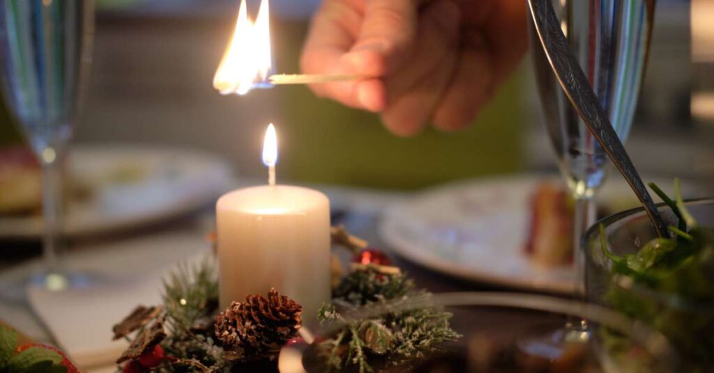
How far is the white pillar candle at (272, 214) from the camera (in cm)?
39.8
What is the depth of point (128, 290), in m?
0.618
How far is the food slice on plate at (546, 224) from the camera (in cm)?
85.7
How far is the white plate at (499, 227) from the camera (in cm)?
86.4
